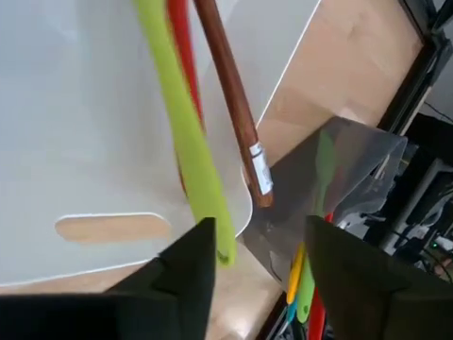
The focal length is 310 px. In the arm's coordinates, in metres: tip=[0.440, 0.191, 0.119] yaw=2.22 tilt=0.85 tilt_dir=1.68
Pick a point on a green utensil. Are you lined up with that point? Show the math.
Green utensil: at (185, 124)
Where the gripper would land if it went straight down: (107, 109)
Offset right in the image: about 0.011 m
Offset up in the image: about 0.013 m (measured parallel to the ground, though from here the point appears below the landing spot)
Image right, in the arm's axes = (cos(yaw), sin(yaw)) = (cos(2.22), sin(2.22)) = (-0.605, 0.797)
Image up, in the arm's axes = (-sin(yaw), cos(yaw)) = (-0.797, -0.605)
Move = offset right * image right + offset up * image up = 0.011 * (-0.605, 0.797) + 0.013 * (-0.797, -0.605) = (-0.017, 0.001) m
New position = tip + move = (0.440, 0.191) + (-0.017, 0.001) = (0.423, 0.192) m
Distance to move = sqrt((-0.017)^2 + 0.001^2) = 0.017 m
Lined up (within 0.02 m)? 0.017 < 0.02, so yes
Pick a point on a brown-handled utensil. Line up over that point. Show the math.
Brown-handled utensil: at (232, 90)
Where the gripper would land if it went straight down: (107, 109)
Offset right in the image: about 0.044 m
Offset up in the image: about 0.015 m
Image right, in the arm's axes = (cos(yaw), sin(yaw)) = (cos(2.22), sin(2.22)) = (-0.605, 0.797)
Image up, in the arm's axes = (-sin(yaw), cos(yaw)) = (-0.797, -0.605)
Move = offset right * image right + offset up * image up = 0.044 * (-0.605, 0.797) + 0.015 * (-0.797, -0.605) = (-0.039, 0.026) m
New position = tip + move = (0.440, 0.191) + (-0.039, 0.026) = (0.401, 0.217) m
Distance to move = sqrt((-0.039)^2 + 0.026^2) = 0.047 m
Lined up to begin with (within 0.02 m)? 0.047 >= 0.02, so no
